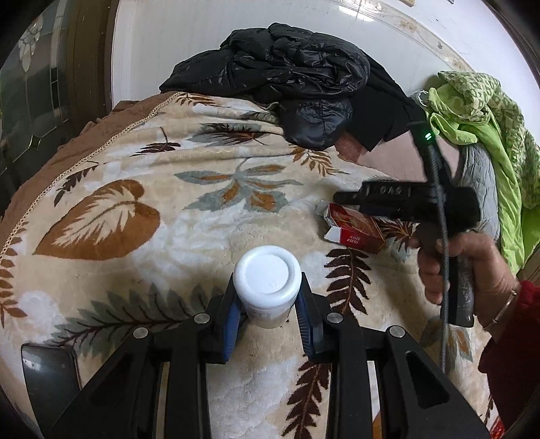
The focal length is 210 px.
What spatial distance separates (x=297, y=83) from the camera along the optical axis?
36.5 cm

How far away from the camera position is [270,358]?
0.135m

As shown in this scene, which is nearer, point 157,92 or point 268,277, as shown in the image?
point 268,277

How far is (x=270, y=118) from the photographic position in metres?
0.414

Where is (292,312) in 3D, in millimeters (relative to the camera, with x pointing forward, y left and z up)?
(165, -20, -74)

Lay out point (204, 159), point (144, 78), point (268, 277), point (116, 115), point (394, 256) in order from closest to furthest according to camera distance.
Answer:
point (268, 277), point (394, 256), point (204, 159), point (116, 115), point (144, 78)

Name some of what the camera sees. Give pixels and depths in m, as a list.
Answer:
- white bottle [268,287]: 0.083 m

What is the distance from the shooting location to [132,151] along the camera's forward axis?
0.855 feet

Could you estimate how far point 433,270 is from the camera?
5.95 inches

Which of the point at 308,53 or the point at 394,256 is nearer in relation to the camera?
the point at 394,256

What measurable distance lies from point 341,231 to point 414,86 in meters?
0.805

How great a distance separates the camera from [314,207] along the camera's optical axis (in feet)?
0.851

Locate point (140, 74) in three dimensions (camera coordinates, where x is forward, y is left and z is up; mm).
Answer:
(574, 542, 632)

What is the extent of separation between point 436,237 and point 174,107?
1.666ft

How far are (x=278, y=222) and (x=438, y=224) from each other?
15.8cm

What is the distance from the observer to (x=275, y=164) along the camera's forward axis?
0.323m

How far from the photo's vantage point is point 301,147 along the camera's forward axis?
1.279 feet

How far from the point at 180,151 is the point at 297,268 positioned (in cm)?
26.6
